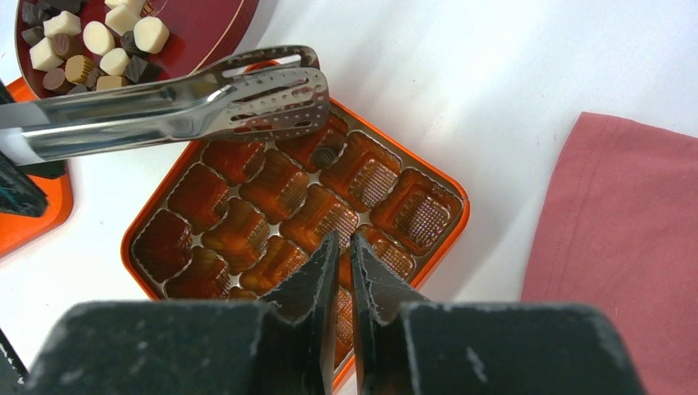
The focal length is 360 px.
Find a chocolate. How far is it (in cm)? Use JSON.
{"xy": [99, 37], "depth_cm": 35.8}
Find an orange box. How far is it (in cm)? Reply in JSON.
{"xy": [461, 216], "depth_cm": 19.5}
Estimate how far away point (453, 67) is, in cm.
26.9
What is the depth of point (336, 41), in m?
0.30
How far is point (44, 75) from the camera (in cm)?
37.8
